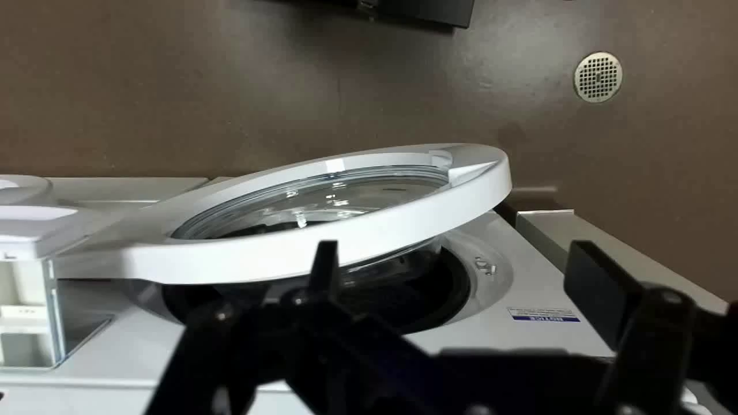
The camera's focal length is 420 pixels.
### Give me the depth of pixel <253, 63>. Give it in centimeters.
59.4 centimeters.

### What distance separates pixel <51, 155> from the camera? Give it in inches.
24.7 inches.

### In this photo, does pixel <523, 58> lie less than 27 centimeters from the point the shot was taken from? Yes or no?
No.

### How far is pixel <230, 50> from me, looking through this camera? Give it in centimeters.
58.9 centimeters.

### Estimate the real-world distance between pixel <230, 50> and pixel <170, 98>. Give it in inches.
4.4 inches.

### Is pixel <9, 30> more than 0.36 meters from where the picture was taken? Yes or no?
Yes.

